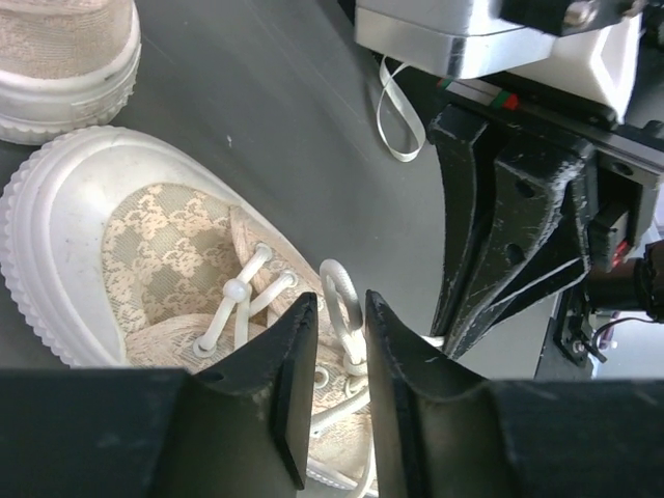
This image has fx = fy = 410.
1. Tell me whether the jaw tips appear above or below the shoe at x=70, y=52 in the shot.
Below
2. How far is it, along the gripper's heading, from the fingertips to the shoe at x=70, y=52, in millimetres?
~53mm
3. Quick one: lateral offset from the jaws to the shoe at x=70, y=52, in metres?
Left: 0.090m
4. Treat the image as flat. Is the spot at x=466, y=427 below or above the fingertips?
Below
